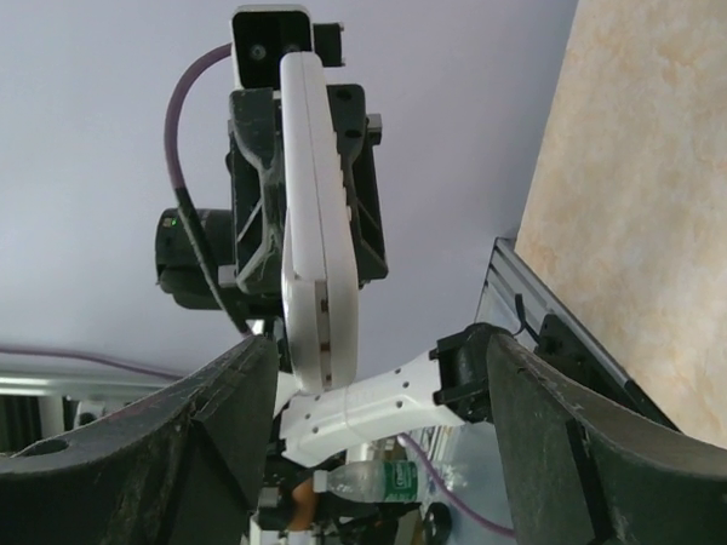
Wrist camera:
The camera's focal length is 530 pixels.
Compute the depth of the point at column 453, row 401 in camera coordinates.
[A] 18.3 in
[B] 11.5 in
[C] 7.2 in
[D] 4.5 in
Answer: A
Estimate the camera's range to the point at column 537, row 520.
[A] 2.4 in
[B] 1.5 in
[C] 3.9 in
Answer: C
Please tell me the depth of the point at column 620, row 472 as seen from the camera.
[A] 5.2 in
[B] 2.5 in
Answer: B
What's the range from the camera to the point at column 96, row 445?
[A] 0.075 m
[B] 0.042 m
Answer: A
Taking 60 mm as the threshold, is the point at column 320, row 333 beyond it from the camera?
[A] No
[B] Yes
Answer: B
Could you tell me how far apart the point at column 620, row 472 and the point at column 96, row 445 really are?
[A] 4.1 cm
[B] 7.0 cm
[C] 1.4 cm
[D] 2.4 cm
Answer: B
